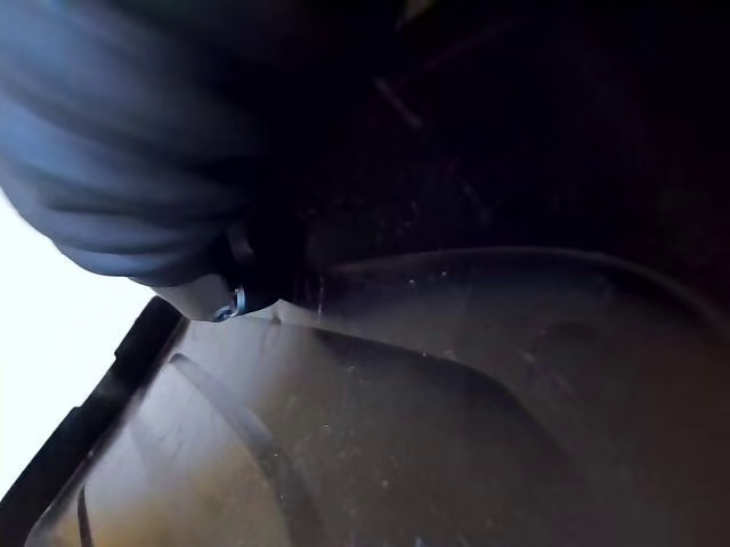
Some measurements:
**Now determine: the point at 453,255 or the point at 697,463, which is farther from the camera?**
point at 453,255

**Depth reading at the point at 624,95? I need it in millimeters. Number only.**
61

**Estimate how far from the lens the point at 591,87 is. I need it in millimeters. Number only.**
64

**What's the distance from my viewpoint to the point at 431,497? I need it in millimeters. Number only.**
67

**Can you estimate how far the point at 453,255 is from the point at 431,497? I need it in millimeters. Number only.**
50

